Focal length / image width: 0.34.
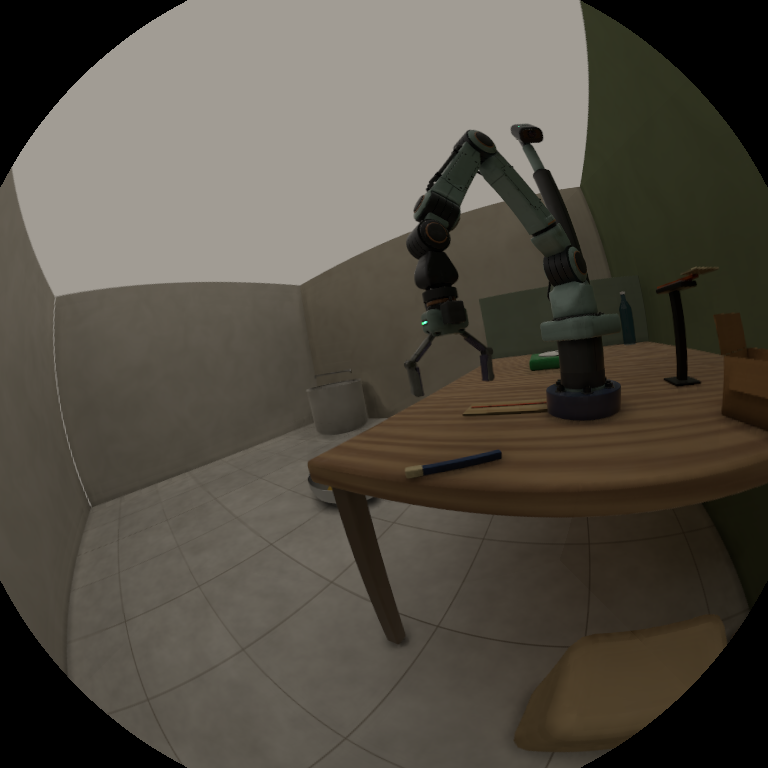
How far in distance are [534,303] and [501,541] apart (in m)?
1.572

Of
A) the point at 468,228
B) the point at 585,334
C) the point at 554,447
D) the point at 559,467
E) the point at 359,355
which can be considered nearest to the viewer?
the point at 559,467

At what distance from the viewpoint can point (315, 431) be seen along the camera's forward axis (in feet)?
11.942

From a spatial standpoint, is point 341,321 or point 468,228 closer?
point 468,228

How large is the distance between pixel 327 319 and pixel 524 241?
3.012m

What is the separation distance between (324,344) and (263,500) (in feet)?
9.332

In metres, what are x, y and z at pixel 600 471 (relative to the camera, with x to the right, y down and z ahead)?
(0.254, 0.103, 0.219)

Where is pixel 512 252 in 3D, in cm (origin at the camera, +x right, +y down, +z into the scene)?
(137.6, -140.8, 230.2)

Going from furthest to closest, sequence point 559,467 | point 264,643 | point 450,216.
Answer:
point 264,643 → point 450,216 → point 559,467

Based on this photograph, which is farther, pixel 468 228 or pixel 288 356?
pixel 288 356

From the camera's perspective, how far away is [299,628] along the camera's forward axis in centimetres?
61.8

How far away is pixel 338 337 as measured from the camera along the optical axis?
12.799 ft

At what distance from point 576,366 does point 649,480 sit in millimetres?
276

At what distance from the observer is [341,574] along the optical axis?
0.925 m

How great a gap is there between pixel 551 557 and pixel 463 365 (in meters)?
2.370

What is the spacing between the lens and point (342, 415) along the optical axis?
10.550ft

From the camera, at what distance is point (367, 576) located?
0.500m

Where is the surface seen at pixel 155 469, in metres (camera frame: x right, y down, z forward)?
(-2.690, 1.007, 2.103)

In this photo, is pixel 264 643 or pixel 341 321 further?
pixel 341 321

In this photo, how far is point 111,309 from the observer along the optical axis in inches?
67.80

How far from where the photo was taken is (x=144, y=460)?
200.6cm

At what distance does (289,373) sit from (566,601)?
4.140 metres

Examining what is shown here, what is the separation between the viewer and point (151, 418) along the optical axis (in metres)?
2.158
